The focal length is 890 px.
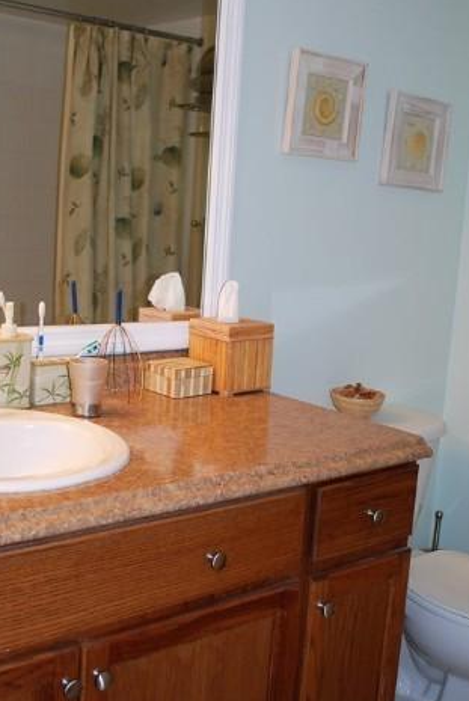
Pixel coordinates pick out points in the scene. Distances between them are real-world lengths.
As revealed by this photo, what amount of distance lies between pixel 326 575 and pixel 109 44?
1.20 meters

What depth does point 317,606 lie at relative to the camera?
5.56ft

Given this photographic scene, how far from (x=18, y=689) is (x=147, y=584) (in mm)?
241

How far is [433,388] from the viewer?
2885mm

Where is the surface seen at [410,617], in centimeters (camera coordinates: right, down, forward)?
(43, 65, 222)

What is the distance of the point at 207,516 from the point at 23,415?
0.42m

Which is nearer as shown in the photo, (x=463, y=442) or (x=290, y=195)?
(x=290, y=195)

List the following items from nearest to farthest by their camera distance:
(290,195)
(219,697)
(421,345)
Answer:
(219,697) → (290,195) → (421,345)

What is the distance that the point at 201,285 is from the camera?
2165 millimetres

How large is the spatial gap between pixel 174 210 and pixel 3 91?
0.51 meters

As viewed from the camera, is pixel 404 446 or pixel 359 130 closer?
pixel 404 446

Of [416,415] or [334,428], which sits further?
[416,415]

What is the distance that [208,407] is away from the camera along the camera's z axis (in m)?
1.91

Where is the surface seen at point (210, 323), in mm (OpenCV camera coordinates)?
(-56, -63, 2053)

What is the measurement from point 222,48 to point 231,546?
119cm

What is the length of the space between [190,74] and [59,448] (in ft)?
3.17

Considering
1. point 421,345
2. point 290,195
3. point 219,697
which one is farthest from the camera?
point 421,345

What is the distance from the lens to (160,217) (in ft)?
6.81

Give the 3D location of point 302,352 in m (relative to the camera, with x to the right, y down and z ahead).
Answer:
(0.18, 0.00, 2.44)

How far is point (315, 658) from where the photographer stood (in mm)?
1721

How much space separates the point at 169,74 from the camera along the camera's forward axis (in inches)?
80.4

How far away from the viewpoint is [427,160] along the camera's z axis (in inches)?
105

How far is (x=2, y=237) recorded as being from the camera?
1.79 m
